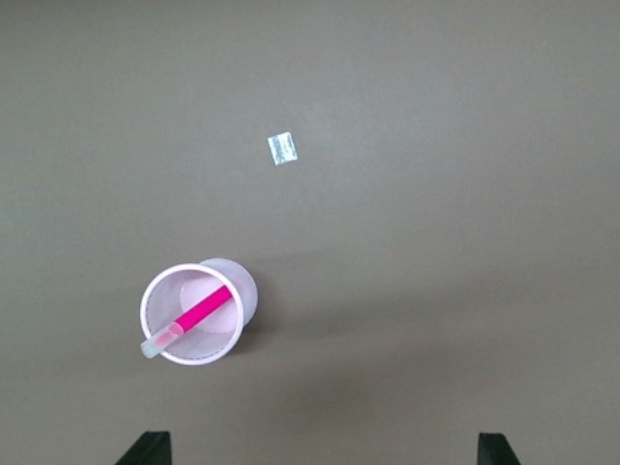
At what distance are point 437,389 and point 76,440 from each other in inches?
15.50

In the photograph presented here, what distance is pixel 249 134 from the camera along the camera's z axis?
54.1cm

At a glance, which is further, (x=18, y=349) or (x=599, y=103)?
(x=18, y=349)

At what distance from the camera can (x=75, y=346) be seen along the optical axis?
22.33 inches

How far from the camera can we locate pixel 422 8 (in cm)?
52.1

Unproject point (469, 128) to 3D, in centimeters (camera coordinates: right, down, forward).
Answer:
(16.6, -10.7, 52.6)

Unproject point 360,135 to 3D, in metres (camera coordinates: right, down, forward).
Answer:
(0.052, -0.099, 0.534)

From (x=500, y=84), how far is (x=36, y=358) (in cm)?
56.5

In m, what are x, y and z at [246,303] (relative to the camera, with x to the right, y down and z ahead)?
(-0.059, 0.068, 0.499)

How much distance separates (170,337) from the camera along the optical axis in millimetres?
465

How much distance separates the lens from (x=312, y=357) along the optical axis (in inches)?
21.77

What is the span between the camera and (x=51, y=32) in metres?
0.55

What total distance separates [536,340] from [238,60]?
0.43 metres

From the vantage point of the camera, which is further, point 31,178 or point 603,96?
point 31,178

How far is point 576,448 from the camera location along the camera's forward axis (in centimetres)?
54.2

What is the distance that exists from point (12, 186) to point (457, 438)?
54.0 cm

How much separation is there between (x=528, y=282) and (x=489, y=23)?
27.2 cm

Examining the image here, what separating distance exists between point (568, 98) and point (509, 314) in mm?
235

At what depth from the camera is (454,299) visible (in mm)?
539

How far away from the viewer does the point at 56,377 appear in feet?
1.87

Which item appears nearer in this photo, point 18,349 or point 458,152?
point 458,152
